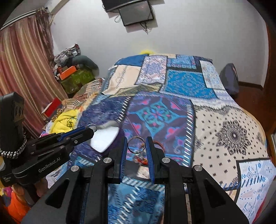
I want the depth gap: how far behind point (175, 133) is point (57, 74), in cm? 115.2 centimetres.
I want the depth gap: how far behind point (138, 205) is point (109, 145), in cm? 9.0 centimetres.
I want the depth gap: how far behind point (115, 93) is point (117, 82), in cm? 8.5 centimetres.
